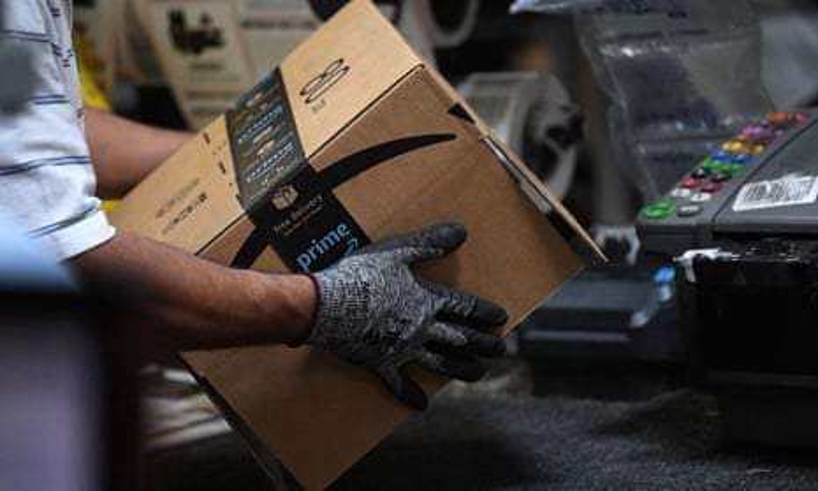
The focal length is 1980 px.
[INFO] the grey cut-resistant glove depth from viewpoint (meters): 1.84
